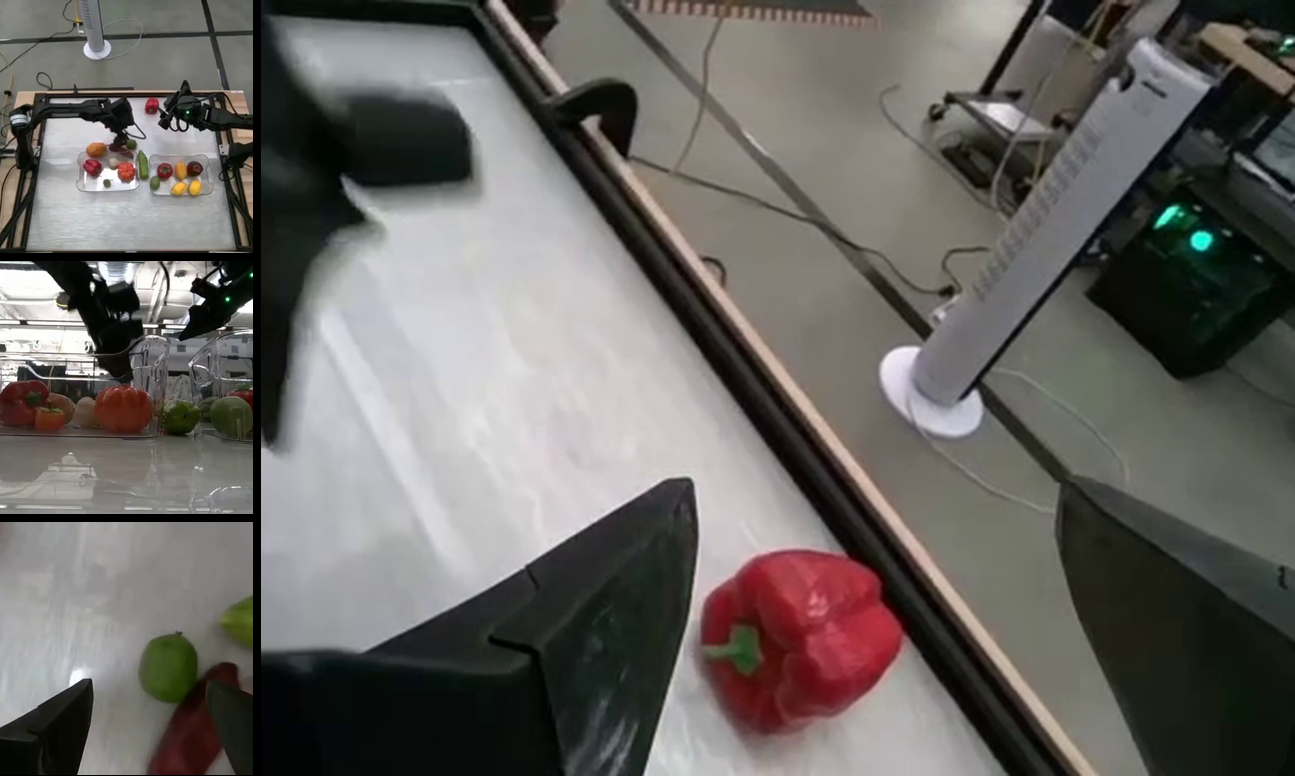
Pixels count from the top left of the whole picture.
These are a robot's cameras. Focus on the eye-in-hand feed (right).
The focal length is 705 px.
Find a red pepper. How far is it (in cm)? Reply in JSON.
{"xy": [800, 632], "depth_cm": 27.6}
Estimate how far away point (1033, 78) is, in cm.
342.7
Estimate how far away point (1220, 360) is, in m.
2.57
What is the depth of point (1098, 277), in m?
2.86
